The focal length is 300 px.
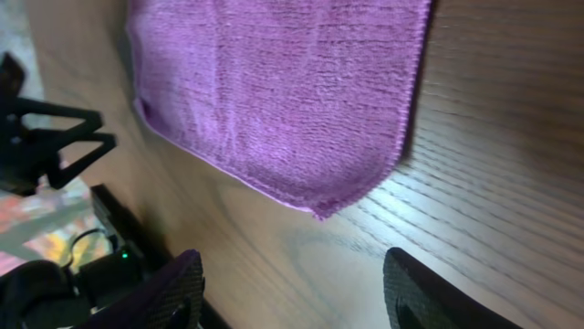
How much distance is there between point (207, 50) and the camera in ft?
0.745

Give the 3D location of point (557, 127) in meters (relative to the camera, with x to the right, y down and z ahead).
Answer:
(0.094, -0.012, 0.103)

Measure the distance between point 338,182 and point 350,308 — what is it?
0.087 m

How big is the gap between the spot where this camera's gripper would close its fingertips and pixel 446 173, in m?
0.085

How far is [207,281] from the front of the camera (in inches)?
13.09

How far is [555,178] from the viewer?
10.7 cm

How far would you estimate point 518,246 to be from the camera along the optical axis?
0.120m

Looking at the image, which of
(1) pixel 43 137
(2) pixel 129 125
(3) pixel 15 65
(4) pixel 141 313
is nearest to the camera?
(4) pixel 141 313

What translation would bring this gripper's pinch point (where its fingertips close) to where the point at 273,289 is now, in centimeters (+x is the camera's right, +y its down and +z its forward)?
(-1.3, 7.1, 15.3)

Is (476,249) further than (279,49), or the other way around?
(279,49)

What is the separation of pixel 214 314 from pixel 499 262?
308 millimetres

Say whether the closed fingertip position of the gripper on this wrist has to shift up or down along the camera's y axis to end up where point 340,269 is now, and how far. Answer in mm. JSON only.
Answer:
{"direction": "down", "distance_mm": 33}

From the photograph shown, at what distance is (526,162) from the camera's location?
111 millimetres

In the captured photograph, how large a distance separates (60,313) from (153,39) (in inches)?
12.47

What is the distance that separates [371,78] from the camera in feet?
0.470

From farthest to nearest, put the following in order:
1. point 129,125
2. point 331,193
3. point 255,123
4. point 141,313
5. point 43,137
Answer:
point 129,125, point 43,137, point 255,123, point 331,193, point 141,313

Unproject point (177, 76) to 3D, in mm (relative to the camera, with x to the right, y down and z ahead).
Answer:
(-100, -77, 263)

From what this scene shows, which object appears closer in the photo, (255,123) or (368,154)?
(368,154)

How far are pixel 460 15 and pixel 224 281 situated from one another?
11.59 inches

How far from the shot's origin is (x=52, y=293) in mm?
335

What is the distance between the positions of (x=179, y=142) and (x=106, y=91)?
0.206 metres

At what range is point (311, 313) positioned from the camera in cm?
22.0

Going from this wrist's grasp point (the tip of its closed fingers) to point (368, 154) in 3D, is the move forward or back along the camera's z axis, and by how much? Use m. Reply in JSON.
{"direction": "forward", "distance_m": 0.060}

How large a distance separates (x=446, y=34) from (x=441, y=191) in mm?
67

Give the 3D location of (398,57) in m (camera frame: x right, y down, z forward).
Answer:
(0.049, -0.048, 0.133)

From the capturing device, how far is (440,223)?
0.139 metres

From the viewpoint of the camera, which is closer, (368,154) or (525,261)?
(525,261)
